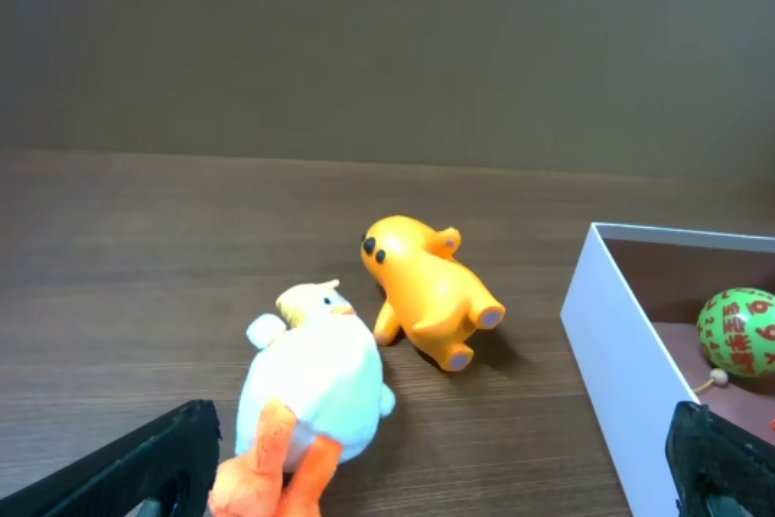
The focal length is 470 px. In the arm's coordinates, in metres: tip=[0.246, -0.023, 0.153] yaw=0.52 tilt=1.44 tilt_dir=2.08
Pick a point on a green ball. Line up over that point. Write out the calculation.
Green ball: at (748, 321)
Where the gripper would land: below the image
Error right in the image ≈ 0.225 m
Error up in the image ≈ 0.186 m
Image right, in the arm's axes = (cos(yaw), sin(yaw)) = (cos(0.52), sin(0.52)) = (0.868, 0.497)
Image up, in the arm's axes = (-sin(yaw), cos(yaw)) = (-0.497, 0.868)
Move = error right · image right + error up · image up = 0.225 · (0.868, 0.497) + 0.186 · (-0.497, 0.868) = (0.103, 0.273) m
New position = tip + move = (0.246, -0.023) + (0.103, 0.273) = (0.349, 0.250) m
Distance to move = √(0.103² + 0.273²) = 0.292 m
Already lined up (within 0.02 m)? 0.292 ≥ 0.02, so no
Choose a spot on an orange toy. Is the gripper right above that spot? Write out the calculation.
Orange toy: at (439, 305)
Where the gripper would land: below the image
Error right in the image ≈ 0.009 m
Error up in the image ≈ 0.177 m
Image right, in the arm's axes = (cos(yaw), sin(yaw)) = (cos(0.52), sin(0.52)) = (0.868, 0.497)
Image up, in the arm's axes = (-sin(yaw), cos(yaw)) = (-0.497, 0.868)
Move = error right · image right + error up · image up = 0.009 · (0.868, 0.497) + 0.177 · (-0.497, 0.868) = (-0.080, 0.158) m
New position = tip + move = (0.246, -0.023) + (-0.080, 0.158) = (0.166, 0.135) m
Distance to move = √((-0.080)² + 0.158²) = 0.177 m
Lined up (within 0.02 m)? 0.177 ≥ 0.02, so no
